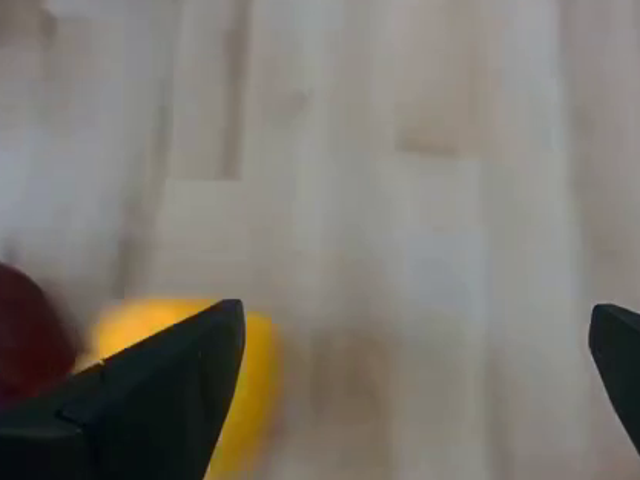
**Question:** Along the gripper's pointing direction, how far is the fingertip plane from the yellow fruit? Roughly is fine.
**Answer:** 82 mm

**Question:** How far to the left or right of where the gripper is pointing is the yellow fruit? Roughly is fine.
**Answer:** 106 mm to the left

